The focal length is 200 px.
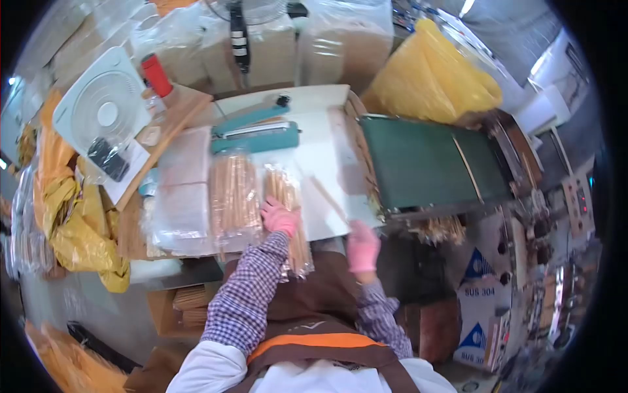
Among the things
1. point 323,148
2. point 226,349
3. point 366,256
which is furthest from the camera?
point 323,148

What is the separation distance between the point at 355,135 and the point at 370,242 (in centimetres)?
46.2

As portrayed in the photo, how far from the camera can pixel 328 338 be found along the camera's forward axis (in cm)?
25.2

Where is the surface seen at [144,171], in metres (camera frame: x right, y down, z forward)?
(-0.504, -0.067, 0.506)

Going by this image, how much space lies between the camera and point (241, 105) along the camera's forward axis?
0.68 metres

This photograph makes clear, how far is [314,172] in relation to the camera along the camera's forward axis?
0.66 metres

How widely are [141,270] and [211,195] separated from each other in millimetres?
656

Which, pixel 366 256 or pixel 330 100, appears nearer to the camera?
pixel 366 256

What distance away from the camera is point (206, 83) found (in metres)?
0.98

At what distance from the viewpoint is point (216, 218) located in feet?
1.88

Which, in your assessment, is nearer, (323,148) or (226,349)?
(226,349)

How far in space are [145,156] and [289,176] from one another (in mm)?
499

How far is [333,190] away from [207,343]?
1.798 ft

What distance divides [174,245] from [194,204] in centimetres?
16.0

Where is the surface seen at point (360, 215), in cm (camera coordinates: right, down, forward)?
(18.5, 7.4, 60.4)

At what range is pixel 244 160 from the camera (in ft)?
2.07

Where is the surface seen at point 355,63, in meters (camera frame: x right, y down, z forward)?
(0.290, -0.677, 0.885)

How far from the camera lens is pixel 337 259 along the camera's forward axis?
0.58 m

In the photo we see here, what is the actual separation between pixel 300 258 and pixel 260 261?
0.631ft

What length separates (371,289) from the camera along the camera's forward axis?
0.37 meters

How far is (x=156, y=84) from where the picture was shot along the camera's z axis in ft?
1.71

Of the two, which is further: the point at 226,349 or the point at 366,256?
the point at 366,256

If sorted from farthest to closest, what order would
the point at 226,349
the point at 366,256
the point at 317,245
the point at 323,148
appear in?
the point at 323,148 > the point at 317,245 > the point at 366,256 > the point at 226,349
